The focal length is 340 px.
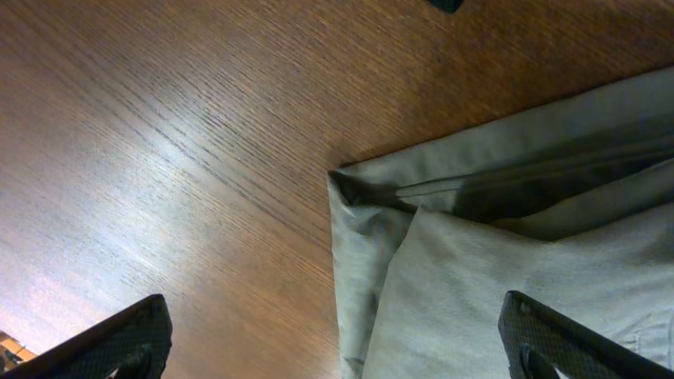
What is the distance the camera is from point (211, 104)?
6.84 inches

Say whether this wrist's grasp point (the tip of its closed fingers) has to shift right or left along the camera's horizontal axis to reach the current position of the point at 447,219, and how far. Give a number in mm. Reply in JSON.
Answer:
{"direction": "right", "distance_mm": 49}

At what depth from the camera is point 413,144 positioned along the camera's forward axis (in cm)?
15.3

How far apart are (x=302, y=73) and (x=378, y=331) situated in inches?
5.52

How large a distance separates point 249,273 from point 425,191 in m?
0.13

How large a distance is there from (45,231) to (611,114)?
0.37 meters

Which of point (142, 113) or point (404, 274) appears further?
point (142, 113)

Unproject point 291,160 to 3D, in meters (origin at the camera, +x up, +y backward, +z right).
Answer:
(0.015, -0.175, -0.024)

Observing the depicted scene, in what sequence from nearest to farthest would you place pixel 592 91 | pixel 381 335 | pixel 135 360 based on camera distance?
pixel 135 360 < pixel 592 91 < pixel 381 335

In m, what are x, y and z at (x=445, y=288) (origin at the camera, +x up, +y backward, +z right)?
(-0.045, -0.157, 0.049)

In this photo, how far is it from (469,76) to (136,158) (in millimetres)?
190

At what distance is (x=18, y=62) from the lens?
0.653ft

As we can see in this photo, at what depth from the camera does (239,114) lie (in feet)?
0.56

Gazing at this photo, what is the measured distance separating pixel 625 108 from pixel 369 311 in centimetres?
15.3

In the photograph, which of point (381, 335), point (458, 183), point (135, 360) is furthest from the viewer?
point (381, 335)

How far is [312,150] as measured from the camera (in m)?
0.17

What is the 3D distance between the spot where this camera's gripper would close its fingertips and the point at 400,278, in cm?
8.0

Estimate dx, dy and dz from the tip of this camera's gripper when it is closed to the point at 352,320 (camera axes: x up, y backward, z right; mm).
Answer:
(-46, -113, 9)

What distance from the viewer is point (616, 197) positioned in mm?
131

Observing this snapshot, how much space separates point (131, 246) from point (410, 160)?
0.700ft

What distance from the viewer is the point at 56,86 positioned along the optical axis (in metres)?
0.20

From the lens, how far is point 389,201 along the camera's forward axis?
168mm

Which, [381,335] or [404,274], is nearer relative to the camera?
[404,274]

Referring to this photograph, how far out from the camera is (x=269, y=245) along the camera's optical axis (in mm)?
206

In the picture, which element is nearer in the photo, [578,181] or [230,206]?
[578,181]

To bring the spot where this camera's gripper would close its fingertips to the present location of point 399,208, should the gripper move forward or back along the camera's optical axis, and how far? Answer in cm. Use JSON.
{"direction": "forward", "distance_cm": 7.3}

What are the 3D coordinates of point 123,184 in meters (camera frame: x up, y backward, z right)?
(0.004, -0.220, -0.139)
